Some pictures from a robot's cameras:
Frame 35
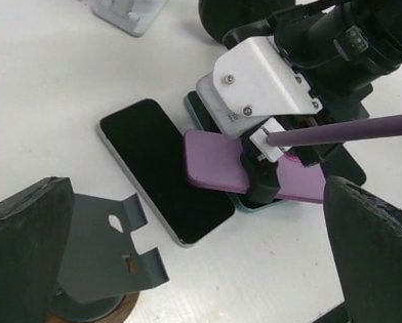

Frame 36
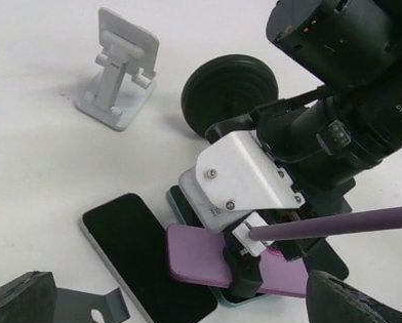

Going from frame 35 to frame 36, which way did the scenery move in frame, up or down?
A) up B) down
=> B)
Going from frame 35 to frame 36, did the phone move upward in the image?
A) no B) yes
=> A)
